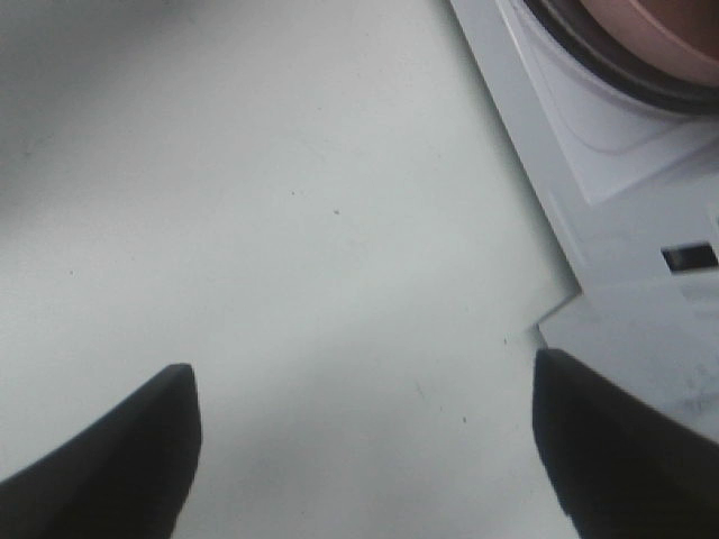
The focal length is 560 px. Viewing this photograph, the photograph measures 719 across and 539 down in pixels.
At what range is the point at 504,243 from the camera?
0.960 ft

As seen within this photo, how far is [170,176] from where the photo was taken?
0.238m

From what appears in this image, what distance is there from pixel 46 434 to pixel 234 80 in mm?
162

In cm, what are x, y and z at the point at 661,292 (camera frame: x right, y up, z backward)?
(11.2, -1.6, -21.2)

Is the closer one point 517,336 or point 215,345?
point 215,345

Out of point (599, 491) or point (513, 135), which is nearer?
point (599, 491)

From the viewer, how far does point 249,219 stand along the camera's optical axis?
247 millimetres

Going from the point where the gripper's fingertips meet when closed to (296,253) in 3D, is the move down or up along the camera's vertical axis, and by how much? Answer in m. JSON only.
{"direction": "up", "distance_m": 0.037}

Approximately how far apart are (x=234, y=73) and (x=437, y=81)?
104 millimetres

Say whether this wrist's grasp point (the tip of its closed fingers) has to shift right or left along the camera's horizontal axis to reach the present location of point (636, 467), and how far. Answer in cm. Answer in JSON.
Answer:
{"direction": "right", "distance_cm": 3.6}

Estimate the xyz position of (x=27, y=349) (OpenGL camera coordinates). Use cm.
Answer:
(-12.4, -3.7, -21.2)

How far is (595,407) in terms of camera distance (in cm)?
9.6

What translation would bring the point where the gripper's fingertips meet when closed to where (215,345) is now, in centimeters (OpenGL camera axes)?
(-6.5, -0.1, -11.8)

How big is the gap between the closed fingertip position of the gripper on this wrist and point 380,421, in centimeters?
14.5

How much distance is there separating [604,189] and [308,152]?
0.445ft

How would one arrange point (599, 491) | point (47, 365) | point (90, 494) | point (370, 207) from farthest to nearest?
point (370, 207), point (47, 365), point (599, 491), point (90, 494)

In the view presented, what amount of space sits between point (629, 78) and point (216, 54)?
19.1 centimetres

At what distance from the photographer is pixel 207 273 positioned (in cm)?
23.7

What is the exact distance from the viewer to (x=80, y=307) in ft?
0.721

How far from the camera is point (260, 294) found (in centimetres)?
24.4

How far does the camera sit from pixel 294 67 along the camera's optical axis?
264 millimetres

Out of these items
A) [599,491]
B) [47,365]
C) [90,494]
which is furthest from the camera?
[47,365]

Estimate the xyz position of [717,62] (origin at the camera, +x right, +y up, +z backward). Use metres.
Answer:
(0.153, 0.080, -0.242)

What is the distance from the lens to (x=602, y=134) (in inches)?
10.33

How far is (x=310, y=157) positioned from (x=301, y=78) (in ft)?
0.126

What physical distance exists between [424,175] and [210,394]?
0.469ft
